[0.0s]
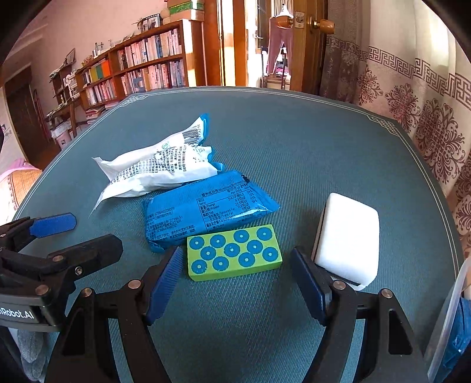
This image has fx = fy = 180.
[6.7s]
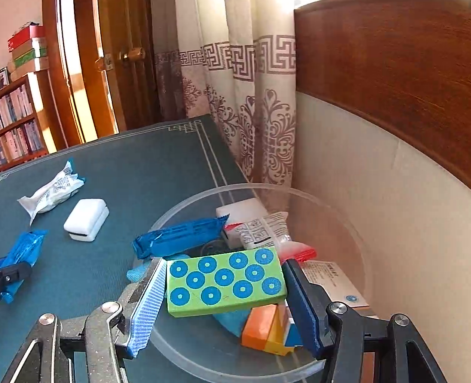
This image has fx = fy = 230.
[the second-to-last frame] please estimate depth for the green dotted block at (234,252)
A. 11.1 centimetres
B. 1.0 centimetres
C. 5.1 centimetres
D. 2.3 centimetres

A

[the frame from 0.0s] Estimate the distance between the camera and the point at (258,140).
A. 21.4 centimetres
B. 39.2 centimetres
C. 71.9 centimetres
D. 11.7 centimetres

A

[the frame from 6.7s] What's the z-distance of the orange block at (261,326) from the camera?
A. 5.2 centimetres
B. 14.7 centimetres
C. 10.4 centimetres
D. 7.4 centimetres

B

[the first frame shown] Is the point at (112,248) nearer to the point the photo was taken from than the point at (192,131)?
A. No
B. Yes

B

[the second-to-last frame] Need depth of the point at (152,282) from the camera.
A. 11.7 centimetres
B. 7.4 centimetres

B

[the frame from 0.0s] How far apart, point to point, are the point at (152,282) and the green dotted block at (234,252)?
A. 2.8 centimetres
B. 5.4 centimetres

B

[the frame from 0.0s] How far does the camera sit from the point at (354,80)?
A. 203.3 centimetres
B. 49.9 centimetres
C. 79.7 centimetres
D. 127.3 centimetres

B

